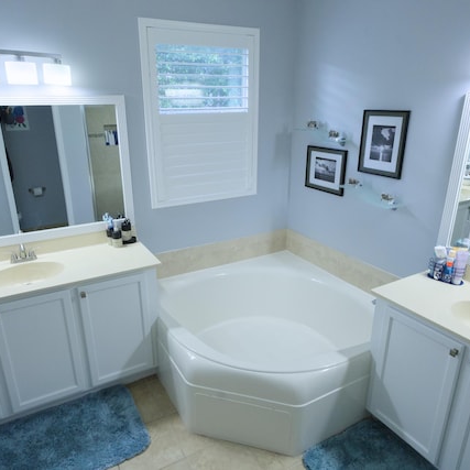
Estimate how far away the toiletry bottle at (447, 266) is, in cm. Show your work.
Edges: (451, 249), (445, 282)
Physical size ≈ 17.5 cm
Size in the image = sqrt((451 - 445)^2 + (282 - 249)^2) = 34 px
Focal length ≈ 400 px
Distance from the camera = focal length * physical size / size in the image = 400 * 17.5 / 34 = 205.9 cm
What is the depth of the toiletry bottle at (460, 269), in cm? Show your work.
Edges: (463, 248), (456, 285)
Physical size ≈ 19.3 cm
Size in the image = sqrt((463 - 456)^2 + (285 - 248)^2) = 38 px
Distance from the camera = focal length * physical size / size in the image = 400 * 19.3 / 38 = 203.2 cm
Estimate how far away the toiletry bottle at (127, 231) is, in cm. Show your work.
Edges: (125, 219), (128, 243)
Physical size ≈ 16.1 cm
Size in the image = sqrt((128 - 125)^2 + (243 - 219)^2) = 24 px
Distance from the camera = focal length * physical size / size in the image = 400 * 16.1 / 24 = 268.3 cm
